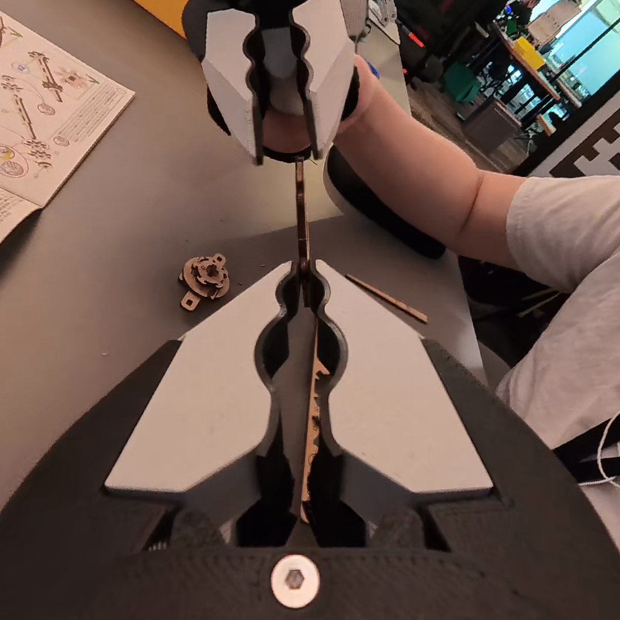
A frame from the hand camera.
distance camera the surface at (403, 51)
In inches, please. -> Roughly 75.1 in.
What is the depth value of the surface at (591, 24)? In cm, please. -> Close to 471.2 cm.
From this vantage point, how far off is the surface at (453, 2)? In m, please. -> About 2.036 m.
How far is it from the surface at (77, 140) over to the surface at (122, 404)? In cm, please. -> Best guess: 25.4 cm.
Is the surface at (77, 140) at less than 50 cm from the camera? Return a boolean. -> true
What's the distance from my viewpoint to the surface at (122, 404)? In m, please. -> It's about 0.080 m away.
